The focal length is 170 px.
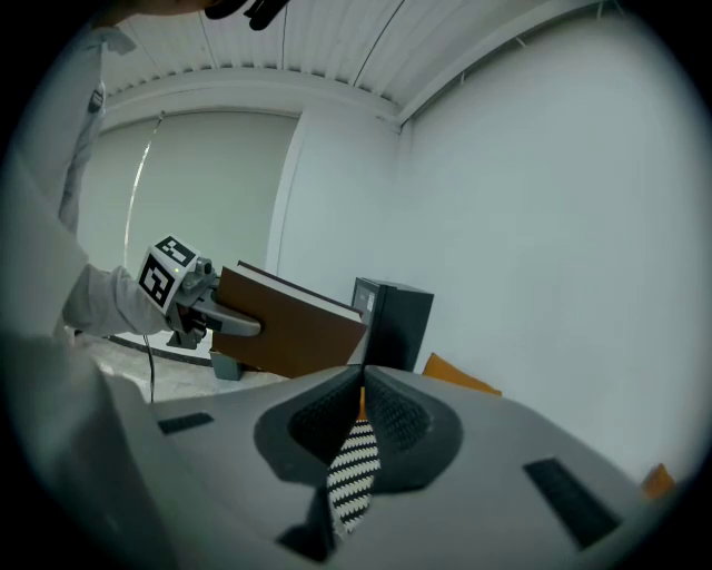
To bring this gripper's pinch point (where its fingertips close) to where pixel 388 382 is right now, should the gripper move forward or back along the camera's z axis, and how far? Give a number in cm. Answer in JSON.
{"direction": "back", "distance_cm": 2.2}

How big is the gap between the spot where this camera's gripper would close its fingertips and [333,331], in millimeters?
131

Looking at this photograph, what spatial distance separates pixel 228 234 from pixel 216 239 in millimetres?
132

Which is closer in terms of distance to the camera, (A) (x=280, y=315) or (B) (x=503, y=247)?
(A) (x=280, y=315)

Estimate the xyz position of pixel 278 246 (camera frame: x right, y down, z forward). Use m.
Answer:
(-0.678, -0.308, 1.289)

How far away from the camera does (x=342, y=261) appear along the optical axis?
1.472m

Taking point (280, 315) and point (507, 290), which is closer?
point (280, 315)

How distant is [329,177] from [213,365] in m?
1.946

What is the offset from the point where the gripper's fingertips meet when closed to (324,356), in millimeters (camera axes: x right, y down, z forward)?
(-49, 60, 136)

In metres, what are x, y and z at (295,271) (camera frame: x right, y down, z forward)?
(-0.553, -0.107, 1.363)

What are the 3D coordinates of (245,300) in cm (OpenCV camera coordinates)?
(-15.7, 2.2, 20.1)

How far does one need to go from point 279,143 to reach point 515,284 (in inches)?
82.82

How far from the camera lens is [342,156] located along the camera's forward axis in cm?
132.1

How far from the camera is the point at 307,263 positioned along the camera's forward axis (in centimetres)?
138.5

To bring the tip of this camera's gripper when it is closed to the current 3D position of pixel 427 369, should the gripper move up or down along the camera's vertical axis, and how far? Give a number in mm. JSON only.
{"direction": "down", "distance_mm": 395}

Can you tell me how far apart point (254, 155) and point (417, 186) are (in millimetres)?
1535

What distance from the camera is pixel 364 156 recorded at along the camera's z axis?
4.534 feet

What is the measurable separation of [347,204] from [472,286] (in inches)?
46.73

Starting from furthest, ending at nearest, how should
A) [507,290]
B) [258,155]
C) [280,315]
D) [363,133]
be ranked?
[363,133], [258,155], [507,290], [280,315]

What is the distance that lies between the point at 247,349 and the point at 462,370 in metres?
0.978

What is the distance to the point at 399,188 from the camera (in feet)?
4.803

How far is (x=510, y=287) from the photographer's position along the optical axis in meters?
0.591

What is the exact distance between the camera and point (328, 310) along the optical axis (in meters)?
0.229

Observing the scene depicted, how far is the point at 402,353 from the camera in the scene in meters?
1.025

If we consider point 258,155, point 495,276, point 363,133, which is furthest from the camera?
point 363,133

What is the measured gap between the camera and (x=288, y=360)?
0.771 feet
